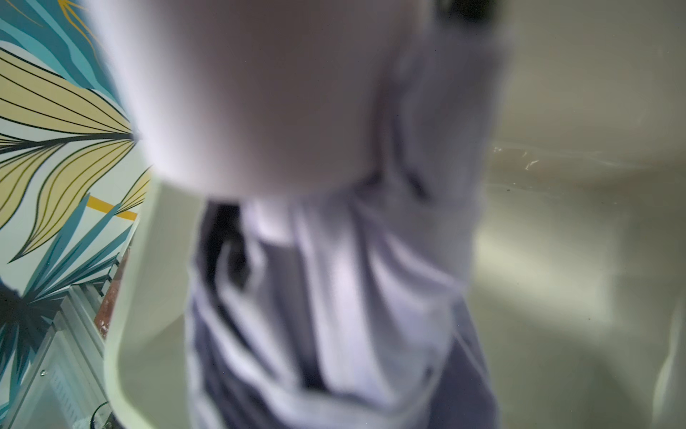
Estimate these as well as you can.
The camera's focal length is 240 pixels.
From the viewpoint of this photo, point (181,223) is 14.5 centimetres away.
Point (137,355) and point (596,385) sit about 28.3 centimetres from each other.
Of the pair point (137,355) and point (69,368), the one farther out is point (69,368).
From the lens, point (596,385) is about 15.6 centimetres away.
Point (91,336) is at a depth of 37.6 centimetres.
The distance separating point (69,368) and point (567,209) is roughly 66.7 centimetres.
